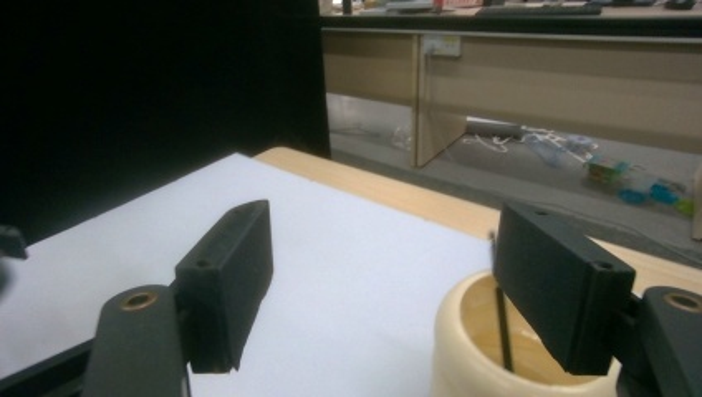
The camera is separated from point (336, 53) by 6.0 ft.
The camera sees point (333, 103) at a depth of 8.4 ft.
The distance from the camera to point (17, 106) is 3.1 ft.
The distance between the lens and point (211, 17) is 4.2 ft.
The depth of point (408, 133) is 7.2 ft.
Point (371, 143) sits 7.1 ft from the camera.
Measured in 3D, the distance from point (333, 103) to point (17, 106) is 6.0 ft.
Measured from the camera, point (144, 149) is 4.0 ft away.
